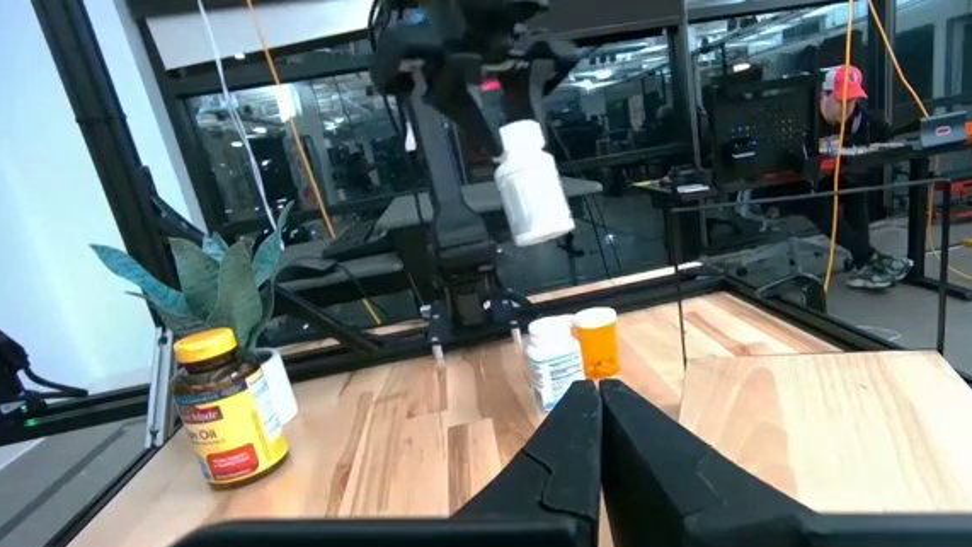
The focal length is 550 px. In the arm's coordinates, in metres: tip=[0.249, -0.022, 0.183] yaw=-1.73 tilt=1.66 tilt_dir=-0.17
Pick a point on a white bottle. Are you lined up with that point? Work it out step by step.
White bottle: at (554, 362)
Spot straight below the gripper: below the picture
Gap right in the picture ≈ -0.030 m
Gap up in the picture ≈ 0.388 m
Picture right, in the arm's axes = (cos(yaw), sin(yaw)) = (cos(-1.73), sin(-1.73)) = (-0.159, -0.987)
Picture up, in the arm's axes = (-sin(yaw), cos(yaw)) = (0.987, -0.159)
Move = gap right × picture right + gap up × picture up = -0.030 × (-0.159, -0.987) + 0.388 × (0.987, -0.159) = (0.388, -0.032) m
Target = tip + move = (0.249, -0.022) + (0.388, -0.032) = (0.637, -0.054) m
Distance to move = √(0.388² + (-0.032)²) = 0.389 m
Lined up (within 0.02 m)? 0.389 ≥ 0.02, so no
